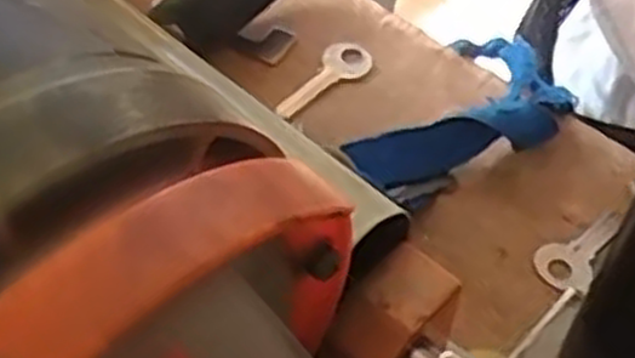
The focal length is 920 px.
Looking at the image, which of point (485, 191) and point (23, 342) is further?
point (485, 191)

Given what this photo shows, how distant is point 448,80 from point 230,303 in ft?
0.888

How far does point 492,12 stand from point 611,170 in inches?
50.67

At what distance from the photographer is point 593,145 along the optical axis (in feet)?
1.151

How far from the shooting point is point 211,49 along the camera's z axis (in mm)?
360

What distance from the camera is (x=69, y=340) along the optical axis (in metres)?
0.104

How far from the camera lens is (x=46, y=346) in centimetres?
10.4

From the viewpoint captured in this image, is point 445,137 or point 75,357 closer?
point 75,357

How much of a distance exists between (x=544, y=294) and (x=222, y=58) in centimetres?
14.9

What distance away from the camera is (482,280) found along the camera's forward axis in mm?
317

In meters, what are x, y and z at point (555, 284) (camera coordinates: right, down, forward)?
(0.079, 0.035, 0.317)

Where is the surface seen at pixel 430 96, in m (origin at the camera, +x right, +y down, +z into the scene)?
(0.045, -0.033, 0.367)

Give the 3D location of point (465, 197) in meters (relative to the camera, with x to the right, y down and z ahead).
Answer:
(0.053, 0.006, 0.336)

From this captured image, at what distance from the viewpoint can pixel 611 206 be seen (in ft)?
1.093

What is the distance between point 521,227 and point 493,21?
1.342 m

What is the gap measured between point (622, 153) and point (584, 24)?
80 millimetres

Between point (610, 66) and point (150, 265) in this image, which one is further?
point (610, 66)

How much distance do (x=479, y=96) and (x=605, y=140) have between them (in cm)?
4.9

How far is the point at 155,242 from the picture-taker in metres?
0.113

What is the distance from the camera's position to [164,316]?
10.8cm

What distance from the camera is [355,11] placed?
1.292 feet
